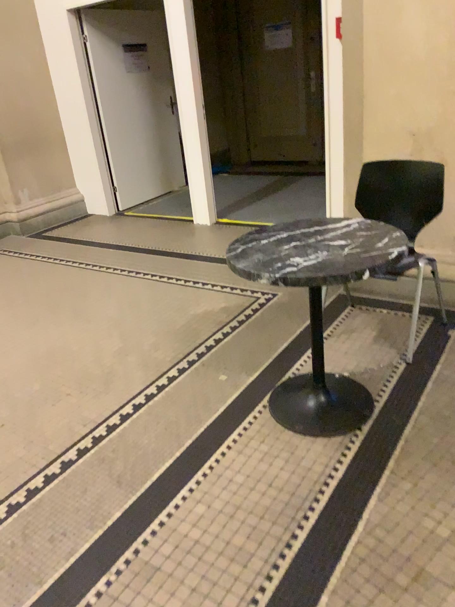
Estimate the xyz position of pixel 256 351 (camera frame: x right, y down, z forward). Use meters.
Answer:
(0.15, 0.27, 2.55)

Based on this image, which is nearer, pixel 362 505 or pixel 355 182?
pixel 362 505

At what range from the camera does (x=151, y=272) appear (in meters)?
3.71

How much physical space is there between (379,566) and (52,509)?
1081 mm

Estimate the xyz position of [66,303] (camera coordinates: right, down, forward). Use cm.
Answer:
(-108, 4, 338)

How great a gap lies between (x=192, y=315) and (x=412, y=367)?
4.22 feet

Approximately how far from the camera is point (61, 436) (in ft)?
6.84

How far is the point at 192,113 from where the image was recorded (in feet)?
14.8

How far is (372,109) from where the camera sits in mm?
2689

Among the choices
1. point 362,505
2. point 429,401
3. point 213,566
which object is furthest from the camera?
point 429,401

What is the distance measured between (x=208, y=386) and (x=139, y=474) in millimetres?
580

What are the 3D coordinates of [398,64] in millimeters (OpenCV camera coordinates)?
(863, -1170, 2525)

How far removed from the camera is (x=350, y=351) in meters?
2.44

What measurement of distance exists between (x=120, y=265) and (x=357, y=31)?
2309mm

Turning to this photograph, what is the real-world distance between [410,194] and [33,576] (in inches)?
87.3

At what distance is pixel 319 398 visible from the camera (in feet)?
6.91

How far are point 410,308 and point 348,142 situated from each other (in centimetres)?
105

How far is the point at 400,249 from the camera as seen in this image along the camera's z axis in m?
1.66

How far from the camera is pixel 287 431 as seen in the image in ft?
6.42

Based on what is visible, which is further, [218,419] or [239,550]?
[218,419]

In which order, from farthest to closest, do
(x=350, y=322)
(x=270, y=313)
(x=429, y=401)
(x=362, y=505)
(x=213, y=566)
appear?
(x=270, y=313), (x=350, y=322), (x=429, y=401), (x=362, y=505), (x=213, y=566)

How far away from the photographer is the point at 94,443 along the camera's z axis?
2025 mm
